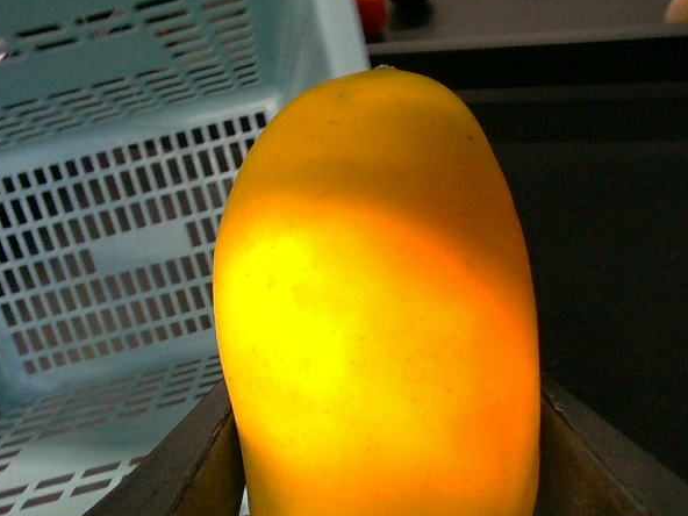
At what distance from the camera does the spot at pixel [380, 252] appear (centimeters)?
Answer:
approximately 6.7 centimeters
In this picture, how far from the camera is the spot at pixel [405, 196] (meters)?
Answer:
approximately 0.069 meters
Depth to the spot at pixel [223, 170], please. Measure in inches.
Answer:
approximately 16.2 inches
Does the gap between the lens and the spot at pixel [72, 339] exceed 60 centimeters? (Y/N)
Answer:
N
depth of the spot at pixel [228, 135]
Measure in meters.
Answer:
approximately 0.405 meters
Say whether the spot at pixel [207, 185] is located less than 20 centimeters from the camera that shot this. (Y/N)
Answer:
N
